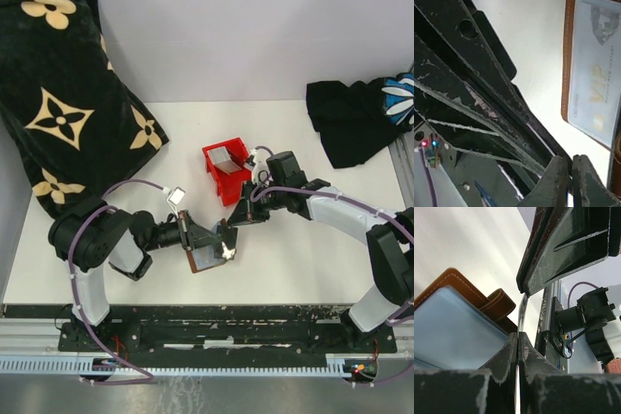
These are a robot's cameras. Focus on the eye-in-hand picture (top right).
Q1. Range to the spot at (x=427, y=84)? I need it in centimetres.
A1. 18.2

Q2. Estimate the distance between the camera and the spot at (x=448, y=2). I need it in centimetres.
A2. 18.5

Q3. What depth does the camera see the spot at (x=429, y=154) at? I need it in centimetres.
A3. 55.6

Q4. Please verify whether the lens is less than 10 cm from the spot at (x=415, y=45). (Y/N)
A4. N.

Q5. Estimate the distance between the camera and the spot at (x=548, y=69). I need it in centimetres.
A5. 31.4

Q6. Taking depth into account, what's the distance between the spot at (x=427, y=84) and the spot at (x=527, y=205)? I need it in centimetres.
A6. 10.1

